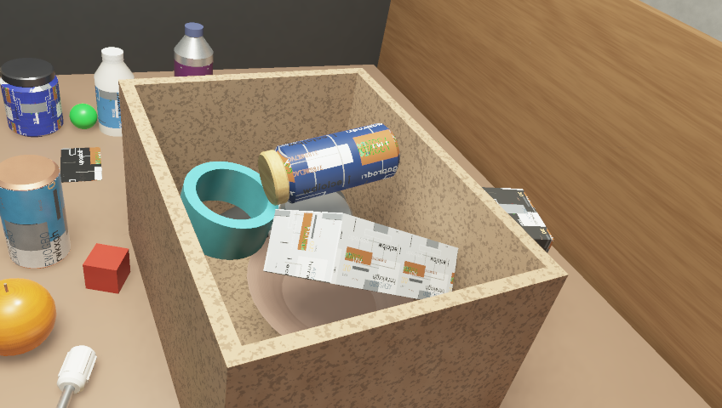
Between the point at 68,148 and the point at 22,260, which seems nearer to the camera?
the point at 22,260

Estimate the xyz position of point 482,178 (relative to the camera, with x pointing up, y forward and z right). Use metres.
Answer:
(0.045, 1.044, 0.210)

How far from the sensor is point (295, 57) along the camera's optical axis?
1.25 metres

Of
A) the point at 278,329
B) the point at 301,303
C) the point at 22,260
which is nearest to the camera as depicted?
the point at 278,329

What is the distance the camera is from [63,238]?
0.71 meters

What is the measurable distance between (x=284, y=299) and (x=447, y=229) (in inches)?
7.39

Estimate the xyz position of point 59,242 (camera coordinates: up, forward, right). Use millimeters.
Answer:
(-45, 704, -352)

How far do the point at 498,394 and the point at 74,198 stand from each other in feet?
1.97

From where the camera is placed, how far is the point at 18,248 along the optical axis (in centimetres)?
68.5

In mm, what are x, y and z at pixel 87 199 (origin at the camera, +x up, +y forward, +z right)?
(6, 822, -372)

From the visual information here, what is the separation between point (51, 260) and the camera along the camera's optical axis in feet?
2.32

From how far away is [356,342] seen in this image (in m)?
0.43

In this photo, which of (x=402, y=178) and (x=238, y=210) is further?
(x=238, y=210)

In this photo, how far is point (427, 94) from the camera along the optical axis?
3.906 ft

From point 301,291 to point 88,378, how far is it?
22.4 cm

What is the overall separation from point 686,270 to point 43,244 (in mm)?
761

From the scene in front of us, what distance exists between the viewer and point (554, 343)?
759 millimetres

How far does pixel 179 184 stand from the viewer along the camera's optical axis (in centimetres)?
75.3

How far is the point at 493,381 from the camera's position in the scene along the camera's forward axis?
58.7cm

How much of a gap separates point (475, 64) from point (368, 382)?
28.07 inches

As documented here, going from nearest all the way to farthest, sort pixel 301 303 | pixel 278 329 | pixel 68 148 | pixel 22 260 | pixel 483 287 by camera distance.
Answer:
pixel 483 287 < pixel 278 329 < pixel 301 303 < pixel 22 260 < pixel 68 148

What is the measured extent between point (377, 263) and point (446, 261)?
0.11 m
